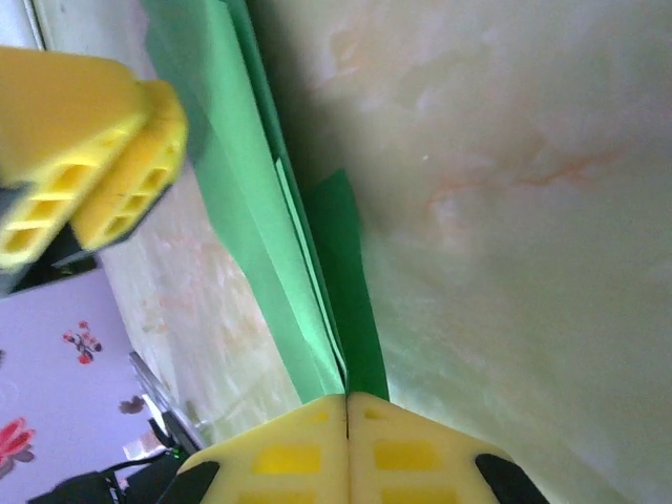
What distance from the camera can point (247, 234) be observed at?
0.498 feet

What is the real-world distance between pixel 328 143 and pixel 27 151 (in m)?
0.069

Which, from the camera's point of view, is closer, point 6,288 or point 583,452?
point 583,452

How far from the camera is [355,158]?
0.096 meters

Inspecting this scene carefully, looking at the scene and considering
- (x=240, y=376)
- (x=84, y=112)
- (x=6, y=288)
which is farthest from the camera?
(x=240, y=376)

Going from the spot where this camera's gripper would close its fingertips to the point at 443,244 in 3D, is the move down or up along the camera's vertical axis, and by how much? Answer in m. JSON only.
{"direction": "up", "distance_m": 0.038}

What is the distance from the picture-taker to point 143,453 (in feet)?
1.879

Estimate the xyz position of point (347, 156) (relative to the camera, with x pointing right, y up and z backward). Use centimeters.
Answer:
(0.2, 2.3, -9.8)

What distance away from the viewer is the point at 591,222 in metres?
0.060

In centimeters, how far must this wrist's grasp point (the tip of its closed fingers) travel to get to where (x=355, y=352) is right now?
2.2

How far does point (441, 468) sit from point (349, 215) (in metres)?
0.060

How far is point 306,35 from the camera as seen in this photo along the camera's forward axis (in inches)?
3.80

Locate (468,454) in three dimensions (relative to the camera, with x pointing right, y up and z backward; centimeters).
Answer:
(2.1, -3.2, -6.4)

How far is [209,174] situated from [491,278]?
0.407 feet

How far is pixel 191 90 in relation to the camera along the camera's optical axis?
15.1cm

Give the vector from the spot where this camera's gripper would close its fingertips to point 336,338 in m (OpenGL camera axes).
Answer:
(-0.002, 0.015, -0.011)

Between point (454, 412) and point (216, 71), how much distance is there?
0.385 feet

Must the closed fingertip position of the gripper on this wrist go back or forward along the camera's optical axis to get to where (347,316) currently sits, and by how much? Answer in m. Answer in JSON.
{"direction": "forward", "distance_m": 0.020}

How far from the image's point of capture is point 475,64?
0.218 feet

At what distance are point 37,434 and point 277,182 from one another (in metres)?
0.725

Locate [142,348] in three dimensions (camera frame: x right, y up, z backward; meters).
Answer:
(-0.253, -0.123, -0.523)

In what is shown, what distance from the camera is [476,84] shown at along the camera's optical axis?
67 mm

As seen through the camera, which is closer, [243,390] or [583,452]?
[583,452]

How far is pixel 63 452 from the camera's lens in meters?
0.634

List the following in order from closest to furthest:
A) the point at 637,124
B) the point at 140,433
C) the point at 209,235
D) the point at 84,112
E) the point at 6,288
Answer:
the point at 637,124 < the point at 84,112 < the point at 6,288 < the point at 209,235 < the point at 140,433

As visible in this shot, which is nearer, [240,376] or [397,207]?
[397,207]

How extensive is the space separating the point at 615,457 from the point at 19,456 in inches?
31.08
